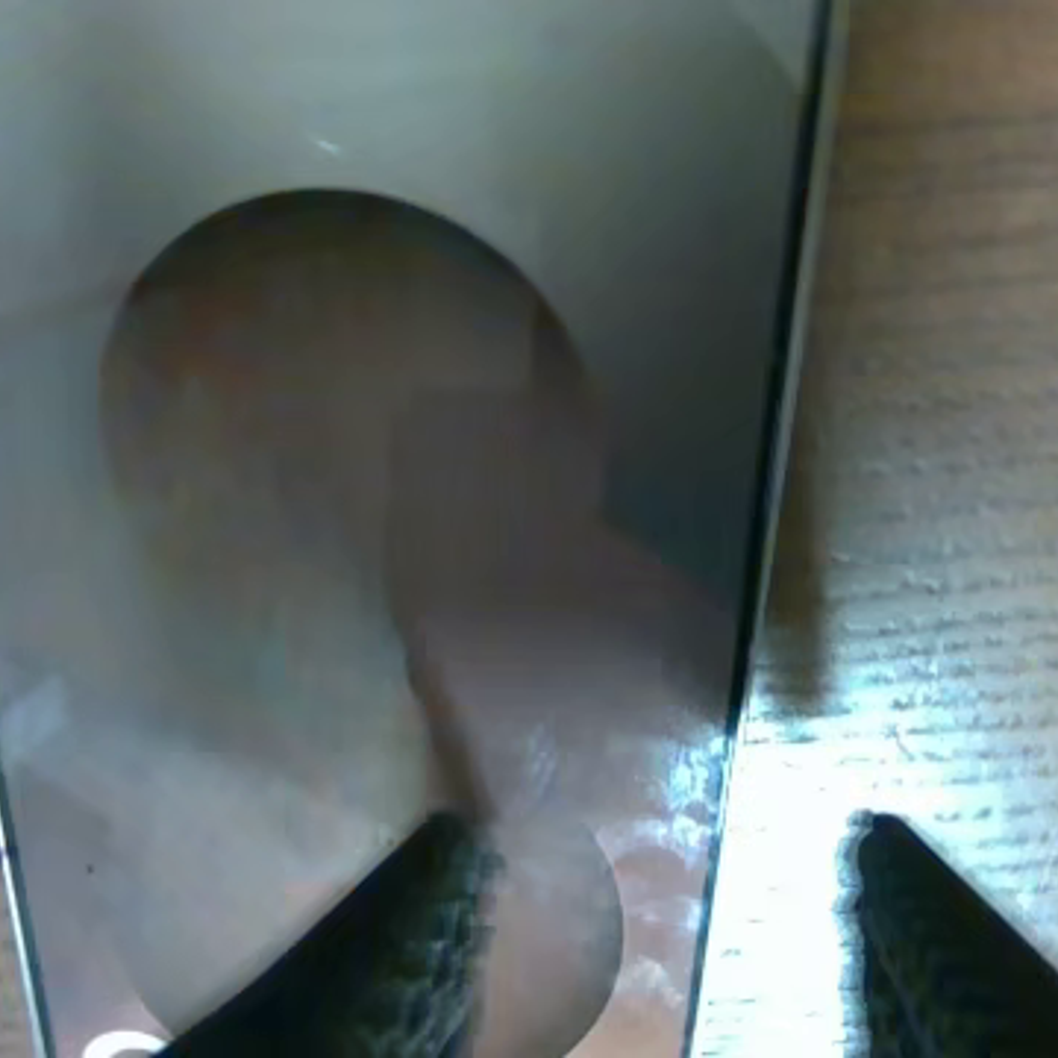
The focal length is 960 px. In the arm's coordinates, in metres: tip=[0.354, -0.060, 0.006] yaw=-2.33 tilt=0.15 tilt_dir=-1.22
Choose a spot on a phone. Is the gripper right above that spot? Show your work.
Phone: pixel (357, 254)
Where the gripper would land: (650, 775)
Error right in the picture ≈ -0.027 m
Error up in the picture ≈ 0.058 m
Picture right, in the arm's axes = (cos(yaw), sin(yaw)) = (cos(-2.33), sin(-2.33)) = (-0.688, -0.725)
Picture up, in the arm's axes = (-sin(yaw), cos(yaw)) = (0.725, -0.688)
Move = error right * picture right + error up * picture up = -0.027 * (-0.688, -0.725) + 0.058 * (0.725, -0.688) = (0.061, -0.020) m
Goal = tip + move = (0.354, -0.060) + (0.061, -0.020) = (0.415, -0.080) m
Length of the move = sqrt(0.061^2 + (-0.020)^2) = 0.064 m
Lined up (within 0.02 m)? 0.064 >= 0.02, so no
